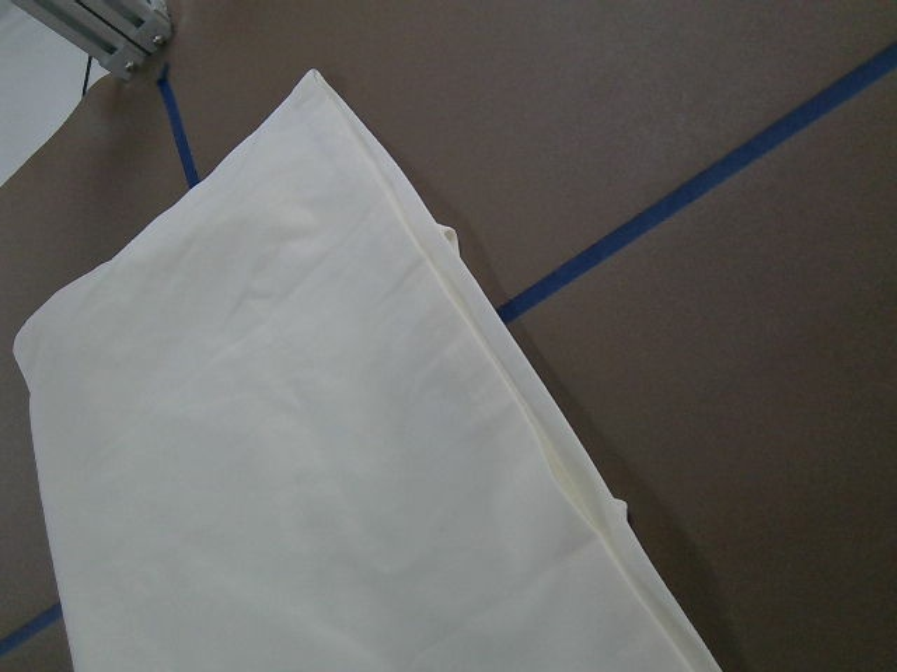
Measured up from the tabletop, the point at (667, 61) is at 0 cm.
